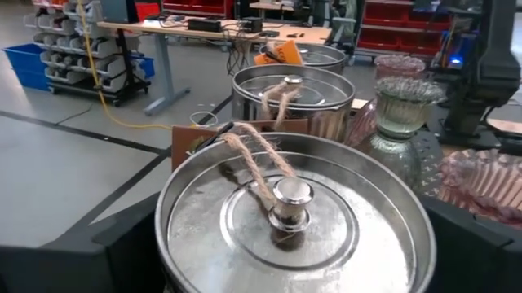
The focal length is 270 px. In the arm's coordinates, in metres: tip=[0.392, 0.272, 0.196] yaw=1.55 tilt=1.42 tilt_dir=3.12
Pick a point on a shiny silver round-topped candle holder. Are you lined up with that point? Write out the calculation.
Shiny silver round-topped candle holder: at (294, 216)
Spot straight below the gripper: (287, 195)
Error right in the image ≈ 0.000 m
Error up in the image ≈ -0.027 m
Image right, in the arm's axes = (cos(yaw), sin(yaw)) = (cos(1.55), sin(1.55)) = (0.021, 1.000)
Image up, in the arm's axes = (-sin(yaw), cos(yaw)) = (-1.000, 0.021)
Move = error right * image right + error up * image up = 0.000 * (0.021, 1.000) + (-0.027) * (-1.000, 0.021) = (0.027, -0.001) m
Goal = tip + move = (0.392, 0.272) + (0.027, -0.001) = (0.419, 0.271) m
Length of the move = sqrt(0.027^2 + (-0.001)^2) = 0.027 m
Lined up (within 0.02 m)? 0.027 >= 0.02, so no
